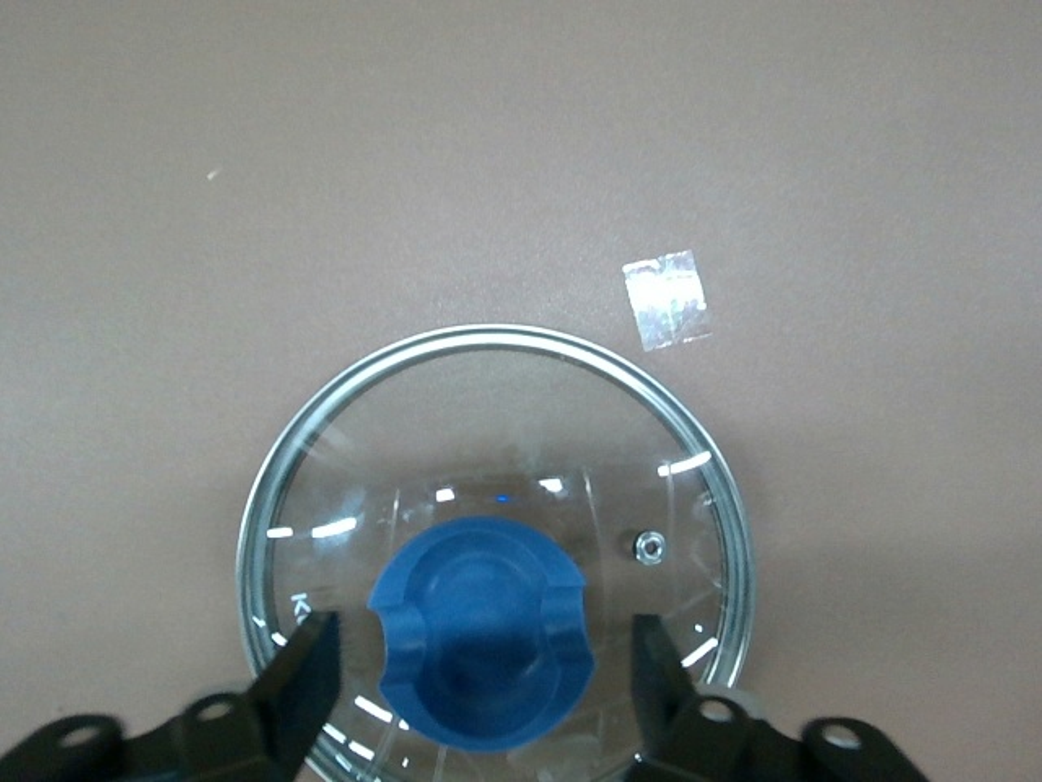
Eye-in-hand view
The width across the blue knob at (x=481, y=595) works out to 5.0 cm.
From the viewpoint of this photo, the lid at (x=490, y=383) is 20.5 cm away.
